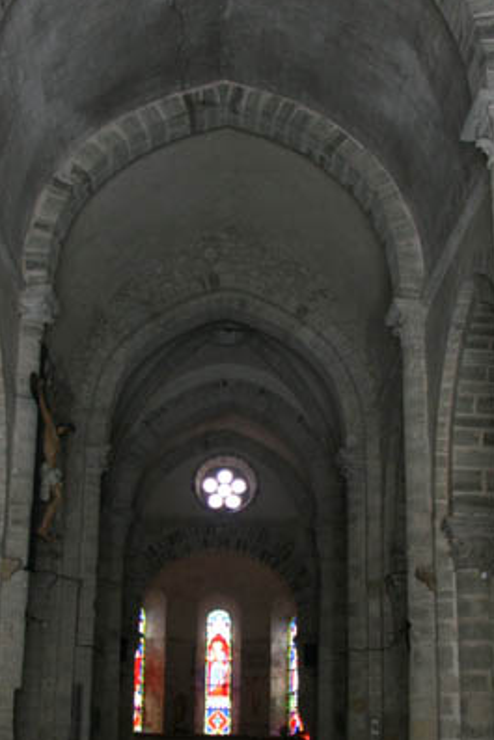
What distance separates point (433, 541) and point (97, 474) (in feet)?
24.7

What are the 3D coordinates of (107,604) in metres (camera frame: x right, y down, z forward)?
(-2.98, 5.01, 23.23)

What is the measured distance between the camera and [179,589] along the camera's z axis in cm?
3545

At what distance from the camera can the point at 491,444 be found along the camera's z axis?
545 inches

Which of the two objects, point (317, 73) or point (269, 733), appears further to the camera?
point (269, 733)

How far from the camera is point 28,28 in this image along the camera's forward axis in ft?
40.8

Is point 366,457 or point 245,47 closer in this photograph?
point 245,47

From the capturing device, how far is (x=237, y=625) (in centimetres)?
3517

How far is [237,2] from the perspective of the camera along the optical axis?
14537 millimetres

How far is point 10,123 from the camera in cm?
1320

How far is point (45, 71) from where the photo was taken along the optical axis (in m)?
13.4

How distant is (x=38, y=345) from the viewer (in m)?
14.6

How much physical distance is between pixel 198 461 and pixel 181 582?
222 inches

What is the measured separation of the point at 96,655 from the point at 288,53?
1292cm

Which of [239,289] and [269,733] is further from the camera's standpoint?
[269,733]

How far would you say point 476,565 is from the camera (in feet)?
43.7

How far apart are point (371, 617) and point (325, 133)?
794cm

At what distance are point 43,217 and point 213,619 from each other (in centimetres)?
2273

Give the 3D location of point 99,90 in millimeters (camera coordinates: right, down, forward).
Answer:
(-1960, -3706, 14851)

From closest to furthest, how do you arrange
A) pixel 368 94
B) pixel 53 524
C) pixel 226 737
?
1. pixel 368 94
2. pixel 53 524
3. pixel 226 737

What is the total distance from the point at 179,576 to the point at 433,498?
22.6 metres

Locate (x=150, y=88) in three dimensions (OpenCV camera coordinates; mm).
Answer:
(-1359, -3925, 15645)

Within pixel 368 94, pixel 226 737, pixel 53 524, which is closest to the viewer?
pixel 368 94
